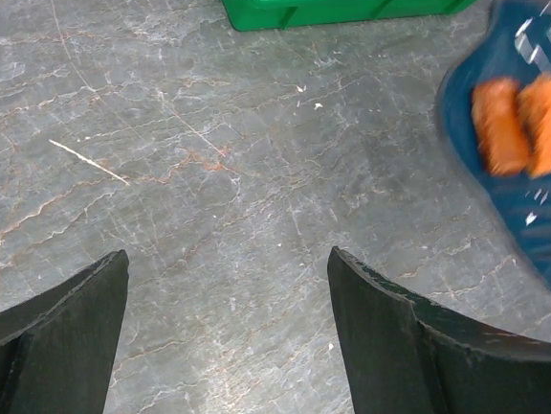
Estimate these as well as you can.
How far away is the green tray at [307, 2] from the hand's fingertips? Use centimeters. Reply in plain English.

My estimate: 31.9 cm.

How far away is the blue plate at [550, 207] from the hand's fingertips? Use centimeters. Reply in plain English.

My estimate: 26.6 cm.

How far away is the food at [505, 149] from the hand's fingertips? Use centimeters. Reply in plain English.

My estimate: 23.7 cm.

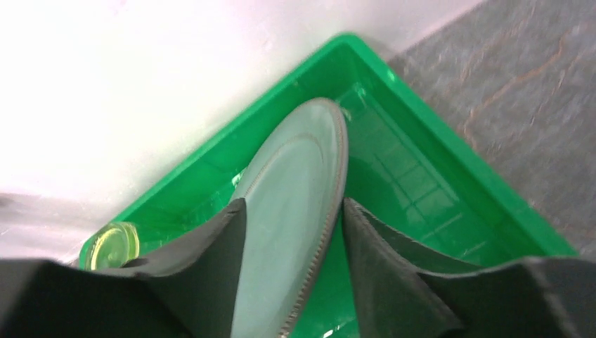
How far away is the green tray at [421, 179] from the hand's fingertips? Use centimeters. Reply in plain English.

My estimate: 15.3 cm.

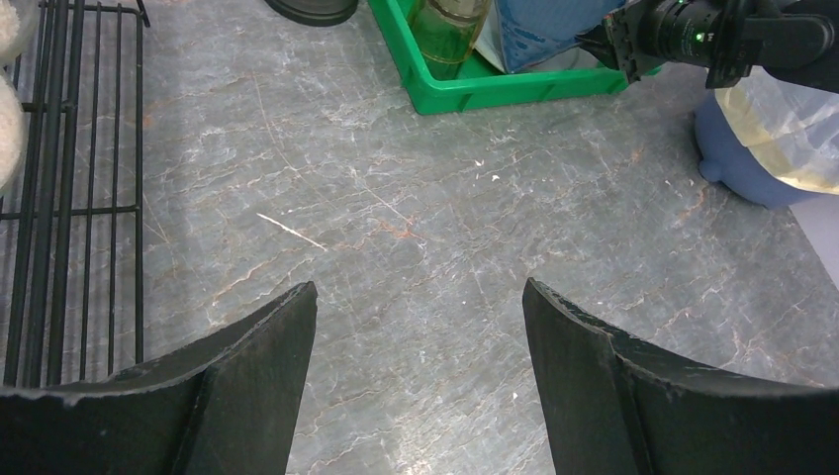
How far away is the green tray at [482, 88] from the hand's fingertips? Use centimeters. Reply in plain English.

My estimate: 35.7 cm.

